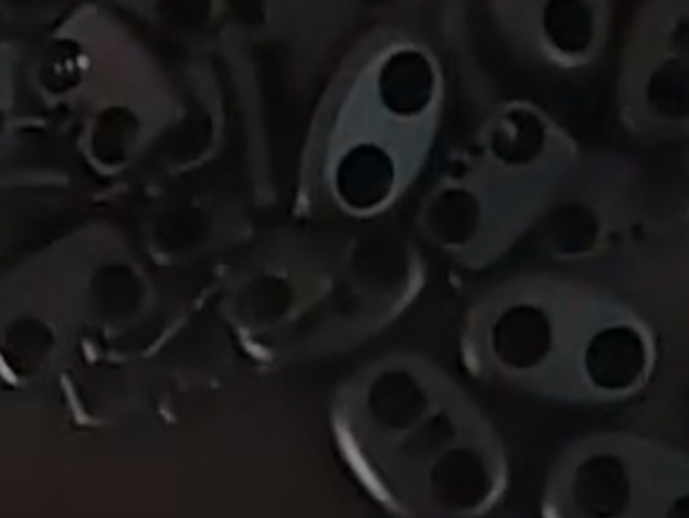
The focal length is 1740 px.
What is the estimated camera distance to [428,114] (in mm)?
175

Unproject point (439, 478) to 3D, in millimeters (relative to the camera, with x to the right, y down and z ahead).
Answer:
(10, 22, 178)

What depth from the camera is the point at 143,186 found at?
6.88 inches

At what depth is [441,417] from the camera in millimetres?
179

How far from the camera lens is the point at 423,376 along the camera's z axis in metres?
0.179

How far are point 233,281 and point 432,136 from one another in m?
0.025

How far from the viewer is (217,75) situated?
174 millimetres

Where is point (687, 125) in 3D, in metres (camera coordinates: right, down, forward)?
(0.035, -0.014, 0.179)

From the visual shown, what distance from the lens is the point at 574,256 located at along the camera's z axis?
0.181 m

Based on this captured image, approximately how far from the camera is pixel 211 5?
17.9cm

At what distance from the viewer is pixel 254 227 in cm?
17.7

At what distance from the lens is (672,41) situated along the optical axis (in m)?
0.178

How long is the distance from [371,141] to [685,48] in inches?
1.33

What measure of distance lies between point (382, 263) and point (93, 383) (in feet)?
0.106

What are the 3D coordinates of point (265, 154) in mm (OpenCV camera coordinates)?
(-8, -10, 175)
